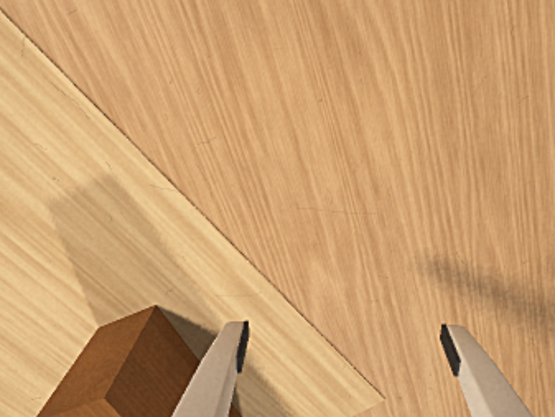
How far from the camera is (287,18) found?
19.4cm

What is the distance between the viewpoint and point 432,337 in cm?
26.5

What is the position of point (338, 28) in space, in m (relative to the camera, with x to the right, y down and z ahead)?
(0.028, -0.082, 0.193)

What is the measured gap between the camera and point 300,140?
0.219 metres

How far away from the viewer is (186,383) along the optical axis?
0.271 meters

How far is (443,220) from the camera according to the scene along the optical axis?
0.229 metres

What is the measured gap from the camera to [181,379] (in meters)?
0.268

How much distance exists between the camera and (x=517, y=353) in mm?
264

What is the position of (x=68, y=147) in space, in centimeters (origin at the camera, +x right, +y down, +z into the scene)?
(-10.6, -3.2, 23.3)

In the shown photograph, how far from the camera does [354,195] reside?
8.99 inches

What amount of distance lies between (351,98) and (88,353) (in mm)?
205

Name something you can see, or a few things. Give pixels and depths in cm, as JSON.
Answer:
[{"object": "block", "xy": [127, 404], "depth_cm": 22.5}]
